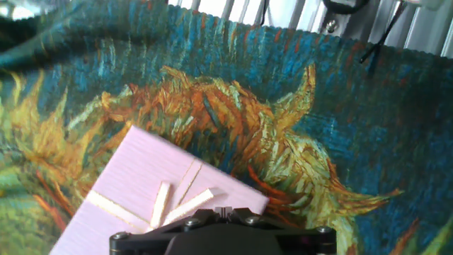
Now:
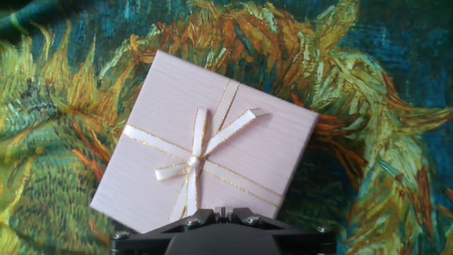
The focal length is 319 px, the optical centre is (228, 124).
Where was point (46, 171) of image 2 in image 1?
[4, 212]
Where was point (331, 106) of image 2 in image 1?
[281, 183]
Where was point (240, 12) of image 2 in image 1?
[209, 86]
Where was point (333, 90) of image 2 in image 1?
[284, 168]
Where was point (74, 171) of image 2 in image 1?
[33, 216]
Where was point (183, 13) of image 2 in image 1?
[156, 79]
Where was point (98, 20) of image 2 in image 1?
[72, 73]
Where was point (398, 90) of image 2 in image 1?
[340, 176]
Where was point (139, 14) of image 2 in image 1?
[112, 73]
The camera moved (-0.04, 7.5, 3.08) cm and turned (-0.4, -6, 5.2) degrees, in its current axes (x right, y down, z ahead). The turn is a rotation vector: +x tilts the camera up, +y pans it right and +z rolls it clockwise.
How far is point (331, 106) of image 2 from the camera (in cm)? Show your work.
Match in image 1: (281, 183)
Lens distortion: small
Corrected for the turn = (281, 183) rotated by (0.4, 6, -5.2) degrees = (321, 175)
Parallax in y = 175 - 106 = 69 px
Pixels from centre = 175 - 124 = 51 px
Depth = (focal length * move down - pixels from centre * move ahead) / parallax = (319 * 7.5 - 51 * 3.08) / 69 = (2392.5 - 157.08) / 69 = 2235.42 / 69 = 32.4 cm
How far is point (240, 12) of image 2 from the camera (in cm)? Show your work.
Match in image 1: (209, 86)
Lens distortion: small
Corrected for the turn = (209, 86) rotated by (0.4, 6, -5.2) degrees = (239, 84)
Parallax in y = 84 - 12 = 72 px
Pixels from centre = 84 - 124 = -40 px
Depth = (focal length * move down - pixels from centre * move ahead) / parallax = (319 * 7.5 - (-40) * 3.08) / 72 = (2392.5 - (-123.2)) / 72 = 2515.7 / 72 = 34.9 cm
